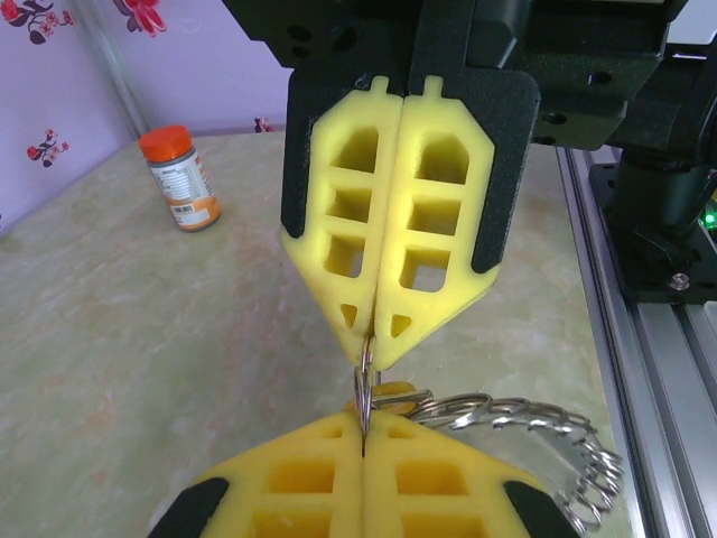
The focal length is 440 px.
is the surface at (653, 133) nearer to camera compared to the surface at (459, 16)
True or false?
false
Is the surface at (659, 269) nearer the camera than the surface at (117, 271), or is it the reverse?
the surface at (659, 269)
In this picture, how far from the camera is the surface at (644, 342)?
about 30.0 centimetres
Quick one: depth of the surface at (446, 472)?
about 7.1 centimetres
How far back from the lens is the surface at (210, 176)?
about 62.6 centimetres
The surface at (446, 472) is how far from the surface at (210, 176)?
about 62.1 centimetres
